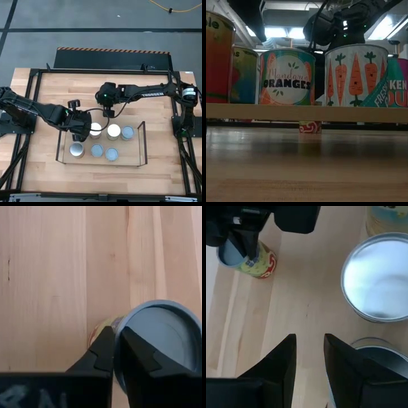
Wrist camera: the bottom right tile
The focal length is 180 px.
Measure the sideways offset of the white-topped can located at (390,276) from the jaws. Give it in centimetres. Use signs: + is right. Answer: +6.5
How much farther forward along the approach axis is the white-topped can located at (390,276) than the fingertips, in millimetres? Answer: 42
